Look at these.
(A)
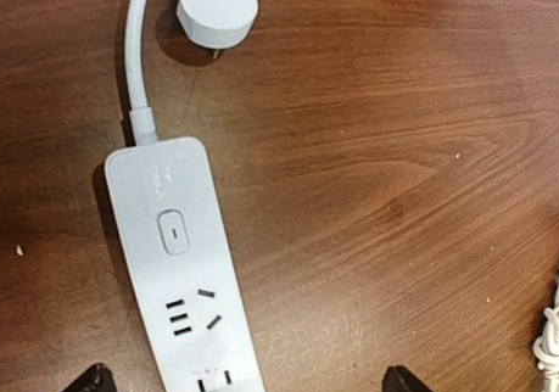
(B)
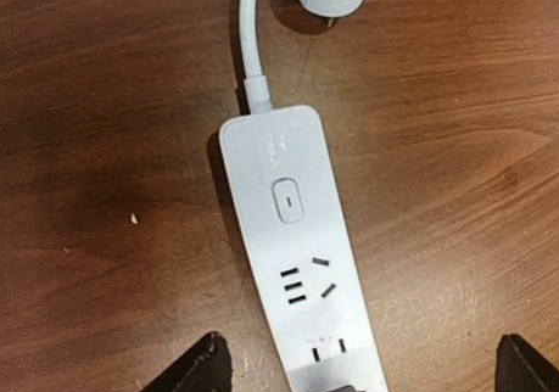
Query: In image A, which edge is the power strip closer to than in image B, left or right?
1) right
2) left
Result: 2
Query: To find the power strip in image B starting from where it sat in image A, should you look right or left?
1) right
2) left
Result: 1
